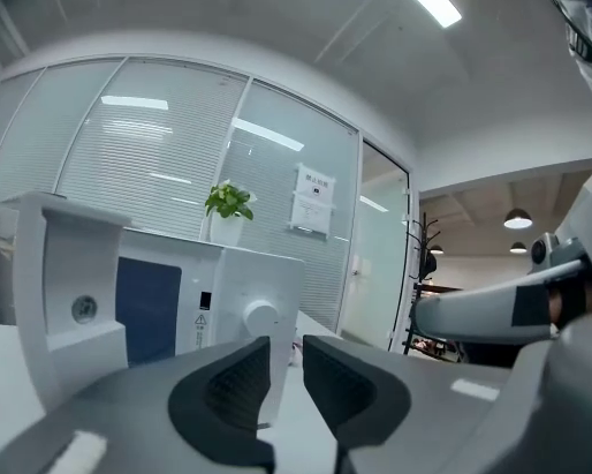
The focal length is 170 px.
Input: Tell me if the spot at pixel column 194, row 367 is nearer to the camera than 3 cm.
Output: Nope
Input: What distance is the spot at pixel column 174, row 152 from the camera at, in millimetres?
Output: 873 mm
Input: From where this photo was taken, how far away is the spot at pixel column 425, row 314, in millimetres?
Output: 81 mm
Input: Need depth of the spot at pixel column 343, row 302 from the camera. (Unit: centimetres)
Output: 132.0 cm
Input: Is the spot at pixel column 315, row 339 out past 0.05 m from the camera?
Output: Yep
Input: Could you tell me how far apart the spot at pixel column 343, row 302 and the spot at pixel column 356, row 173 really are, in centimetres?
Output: 112.9 cm
